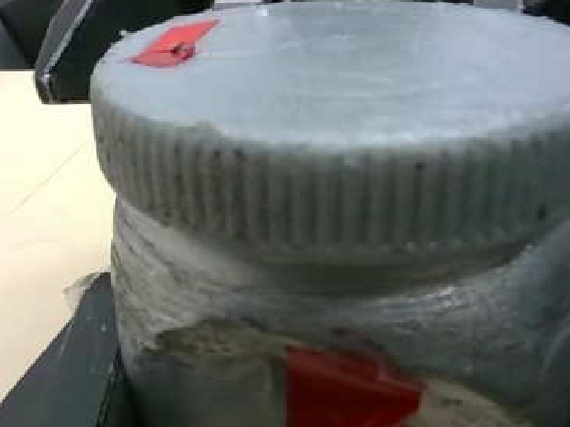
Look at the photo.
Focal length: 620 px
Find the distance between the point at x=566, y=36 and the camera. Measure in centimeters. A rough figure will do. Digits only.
7
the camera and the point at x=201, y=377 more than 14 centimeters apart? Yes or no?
No
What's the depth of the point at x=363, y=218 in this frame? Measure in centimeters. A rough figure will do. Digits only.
5
